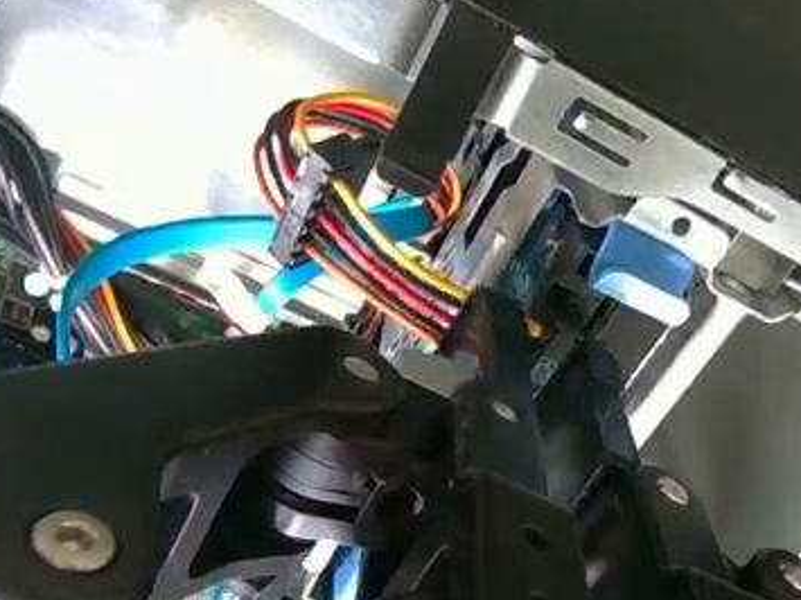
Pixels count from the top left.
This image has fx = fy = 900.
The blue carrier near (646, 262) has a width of 1.6cm.
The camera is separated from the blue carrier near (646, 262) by 14.4cm.
